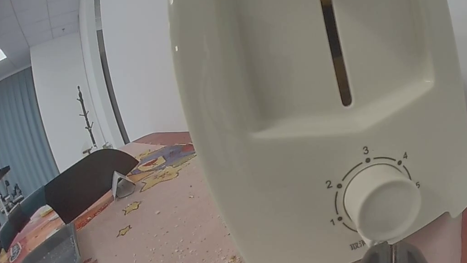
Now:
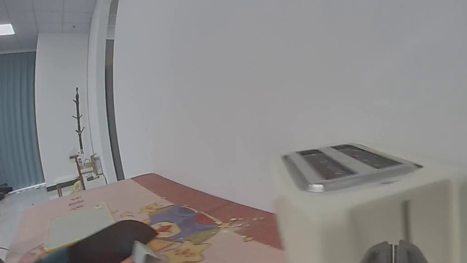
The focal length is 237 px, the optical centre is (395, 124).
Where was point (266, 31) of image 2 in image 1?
out of view
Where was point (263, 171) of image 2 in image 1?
hidden
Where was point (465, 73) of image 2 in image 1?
out of view
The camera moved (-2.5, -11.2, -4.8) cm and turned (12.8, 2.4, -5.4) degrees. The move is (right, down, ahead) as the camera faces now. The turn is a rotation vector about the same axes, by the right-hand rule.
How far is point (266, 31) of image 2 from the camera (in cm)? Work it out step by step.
Match in image 1: out of view, so can't triangulate
Depth by eye ≈ 40.2 cm
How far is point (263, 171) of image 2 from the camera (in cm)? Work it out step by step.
Match in image 1: hidden, so can't triangulate
Depth by eye ≈ 43.8 cm
